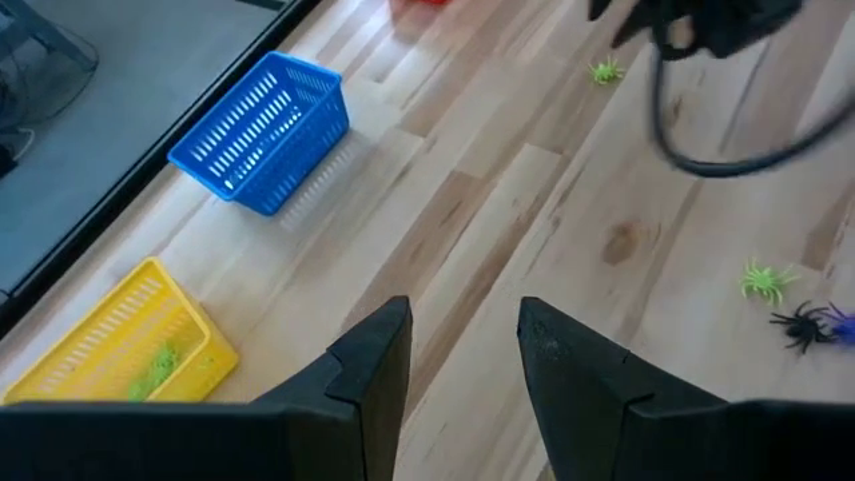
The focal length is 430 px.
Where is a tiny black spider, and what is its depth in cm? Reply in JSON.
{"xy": [803, 325], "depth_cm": 25.6}
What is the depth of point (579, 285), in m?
0.305
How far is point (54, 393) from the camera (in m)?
0.347
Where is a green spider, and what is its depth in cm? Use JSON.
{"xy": [764, 282], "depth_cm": 27.2}
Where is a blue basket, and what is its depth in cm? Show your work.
Position in the image: (259, 140)
Endpoints: (214, 191), (321, 68)
Apparent size = √((321 - 214)² + (191 - 68)²) = 163 px
Real size ≈ 16.4 cm
Depth = focal length · real size / apparent size = 430 · 16.4 / 163 = 43.3 cm
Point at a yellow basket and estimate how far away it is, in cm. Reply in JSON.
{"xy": [147, 318], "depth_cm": 36.7}
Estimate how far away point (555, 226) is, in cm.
33.1
